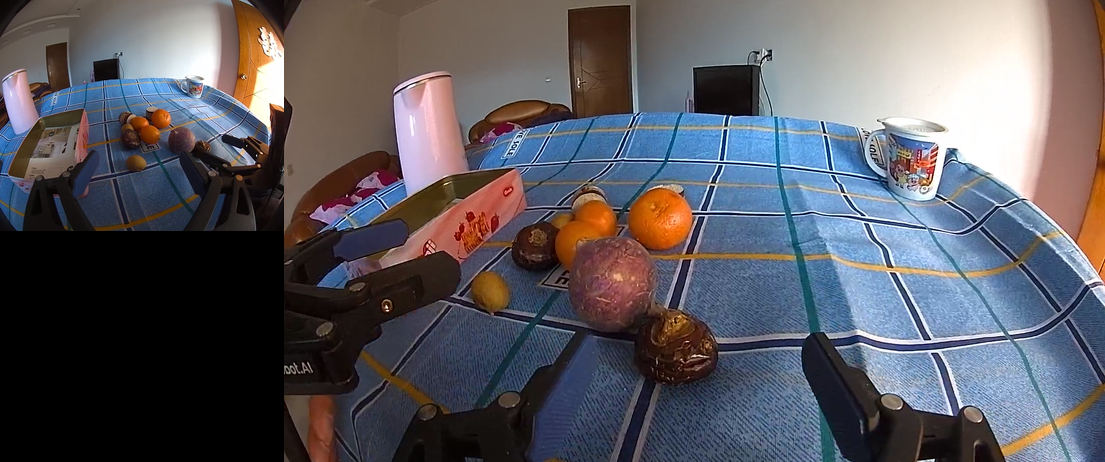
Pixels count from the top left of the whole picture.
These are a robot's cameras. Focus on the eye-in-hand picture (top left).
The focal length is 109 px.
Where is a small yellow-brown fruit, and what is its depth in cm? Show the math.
Location: (136, 163)
Edge pixels: (125, 164), (146, 162)
Size in pixels = √((146 − 125)² + (164 − 162)²) = 21 px
Real size ≈ 3.1 cm
Distance = focal length × real size / size in pixels = 109 × 3.1 / 21 = 16.1 cm
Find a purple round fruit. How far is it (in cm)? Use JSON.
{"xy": [181, 139], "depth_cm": 16.3}
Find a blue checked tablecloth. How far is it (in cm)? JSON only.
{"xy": [142, 195], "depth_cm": 11.9}
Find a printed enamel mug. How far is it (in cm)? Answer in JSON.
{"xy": [194, 86], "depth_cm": 43.6}
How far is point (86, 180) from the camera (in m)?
0.078
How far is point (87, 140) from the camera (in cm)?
20.9
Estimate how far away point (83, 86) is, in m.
0.422
